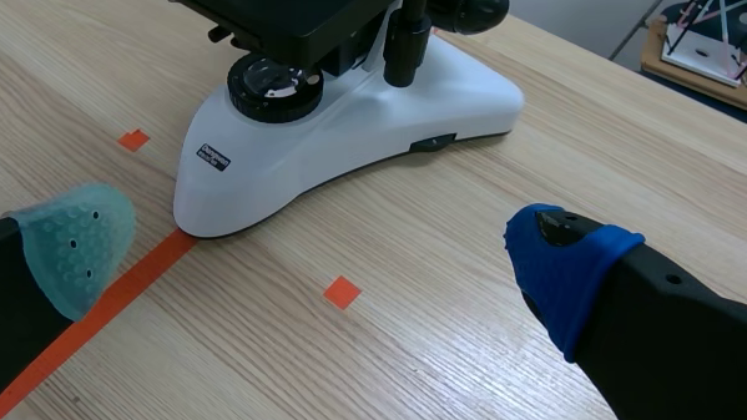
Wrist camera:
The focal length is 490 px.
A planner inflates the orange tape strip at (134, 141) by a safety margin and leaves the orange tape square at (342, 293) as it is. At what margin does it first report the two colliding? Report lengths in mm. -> 196
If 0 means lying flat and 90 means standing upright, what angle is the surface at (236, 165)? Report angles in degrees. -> 24
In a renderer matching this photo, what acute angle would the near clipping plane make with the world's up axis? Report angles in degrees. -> 55
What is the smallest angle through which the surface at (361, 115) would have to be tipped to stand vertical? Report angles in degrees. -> 43
